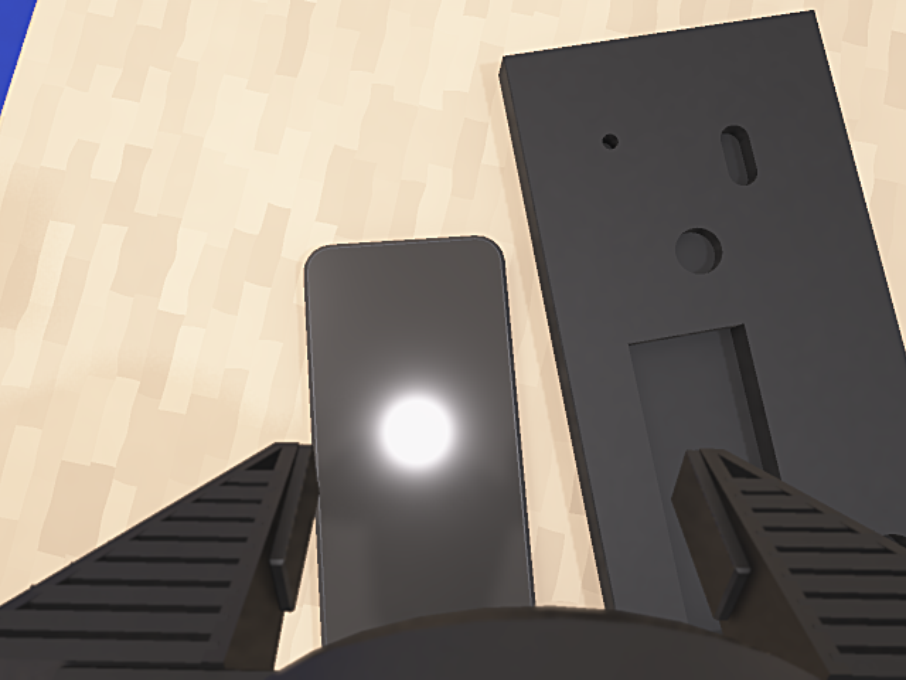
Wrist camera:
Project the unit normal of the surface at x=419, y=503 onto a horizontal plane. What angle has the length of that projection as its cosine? 90 degrees
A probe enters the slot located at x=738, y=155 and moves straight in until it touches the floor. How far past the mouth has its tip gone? 0.7cm
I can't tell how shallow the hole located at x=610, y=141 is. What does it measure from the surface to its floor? 0.7cm
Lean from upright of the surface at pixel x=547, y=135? 90 degrees
